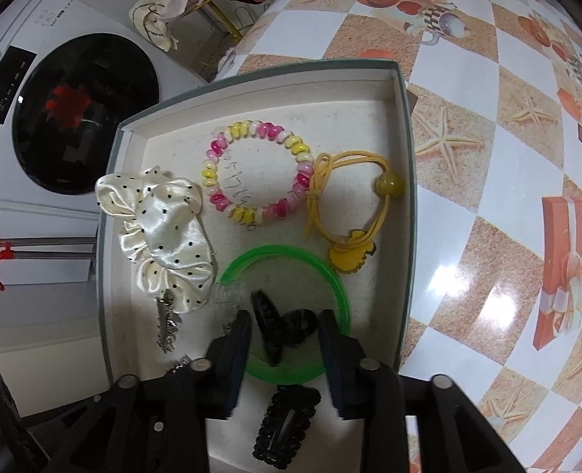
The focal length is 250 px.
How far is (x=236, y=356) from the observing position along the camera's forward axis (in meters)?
0.09

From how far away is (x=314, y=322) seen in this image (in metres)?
0.13

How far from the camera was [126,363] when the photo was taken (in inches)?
6.71

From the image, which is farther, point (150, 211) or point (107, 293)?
point (107, 293)

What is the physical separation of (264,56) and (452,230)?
18.1 cm

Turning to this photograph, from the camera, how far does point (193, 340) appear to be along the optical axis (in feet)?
0.51

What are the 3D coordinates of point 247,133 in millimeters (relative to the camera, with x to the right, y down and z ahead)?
(-27, -65, 146)

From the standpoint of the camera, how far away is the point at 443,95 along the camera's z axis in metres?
0.12

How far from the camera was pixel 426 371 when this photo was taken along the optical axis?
0.11 metres

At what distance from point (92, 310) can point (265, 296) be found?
0.77 m

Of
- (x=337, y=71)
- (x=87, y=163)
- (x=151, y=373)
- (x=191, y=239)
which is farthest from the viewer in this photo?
(x=87, y=163)

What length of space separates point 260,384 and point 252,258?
3.19 inches

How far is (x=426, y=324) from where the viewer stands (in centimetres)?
11.4

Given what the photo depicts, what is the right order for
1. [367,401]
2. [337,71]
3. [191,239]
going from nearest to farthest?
[367,401] < [337,71] < [191,239]

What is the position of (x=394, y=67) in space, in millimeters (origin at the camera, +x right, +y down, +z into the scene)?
(52, -86, 96)

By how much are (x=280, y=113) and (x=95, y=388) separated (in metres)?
0.87

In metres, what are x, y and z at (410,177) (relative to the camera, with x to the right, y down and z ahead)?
(0.049, -0.025, 0.092)

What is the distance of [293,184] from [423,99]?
0.10m

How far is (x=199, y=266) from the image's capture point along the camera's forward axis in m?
0.14

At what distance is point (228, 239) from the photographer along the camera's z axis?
0.15m

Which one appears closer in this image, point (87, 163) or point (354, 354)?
point (354, 354)

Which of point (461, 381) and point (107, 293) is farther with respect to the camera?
point (107, 293)

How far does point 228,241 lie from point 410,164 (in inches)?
4.30
